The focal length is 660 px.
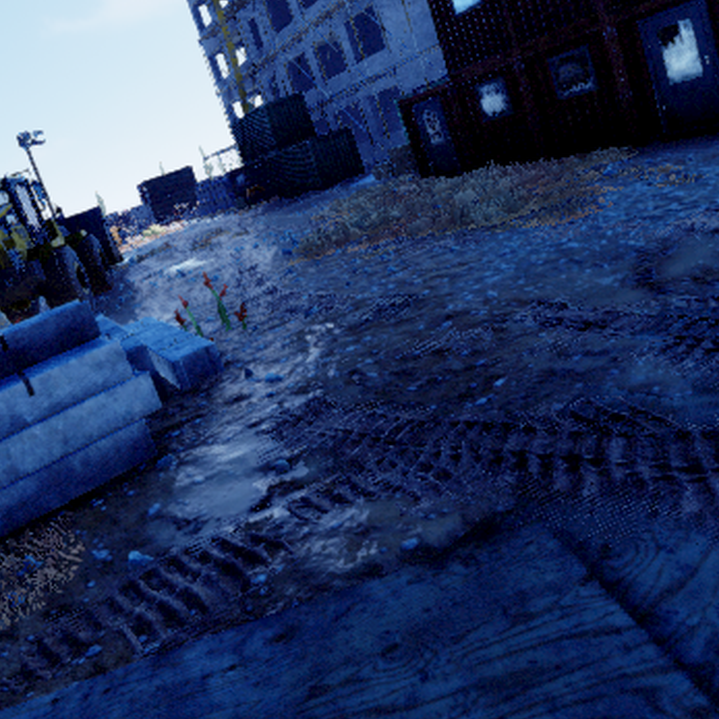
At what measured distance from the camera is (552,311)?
659 cm

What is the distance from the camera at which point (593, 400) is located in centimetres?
481

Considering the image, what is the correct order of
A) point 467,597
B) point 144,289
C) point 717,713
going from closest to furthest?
point 717,713 → point 467,597 → point 144,289

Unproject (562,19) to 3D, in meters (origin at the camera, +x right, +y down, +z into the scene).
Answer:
(4.16, -7.13, 13.79)

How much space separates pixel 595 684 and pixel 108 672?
229cm

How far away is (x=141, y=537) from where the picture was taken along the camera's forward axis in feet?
15.7

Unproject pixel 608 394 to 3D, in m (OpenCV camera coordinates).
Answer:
(1.64, 0.20, 4.84)

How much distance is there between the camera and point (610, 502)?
12.1 ft

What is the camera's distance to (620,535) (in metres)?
3.48

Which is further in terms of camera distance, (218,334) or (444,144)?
(444,144)

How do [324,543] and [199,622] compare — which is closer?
[199,622]

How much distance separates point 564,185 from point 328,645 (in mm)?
10692

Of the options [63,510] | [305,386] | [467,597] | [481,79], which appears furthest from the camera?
[481,79]

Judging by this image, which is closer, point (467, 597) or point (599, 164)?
point (467, 597)

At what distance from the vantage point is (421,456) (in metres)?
4.62

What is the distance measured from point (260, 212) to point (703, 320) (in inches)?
1219

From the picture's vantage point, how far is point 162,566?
4358 mm

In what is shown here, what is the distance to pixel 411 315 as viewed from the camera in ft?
25.5

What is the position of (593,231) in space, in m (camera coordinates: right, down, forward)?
(2.90, -1.69, 8.78)

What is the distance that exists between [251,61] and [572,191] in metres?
38.5

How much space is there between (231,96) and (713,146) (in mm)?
43938

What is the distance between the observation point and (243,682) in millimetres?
3156

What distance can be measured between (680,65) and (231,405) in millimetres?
10745
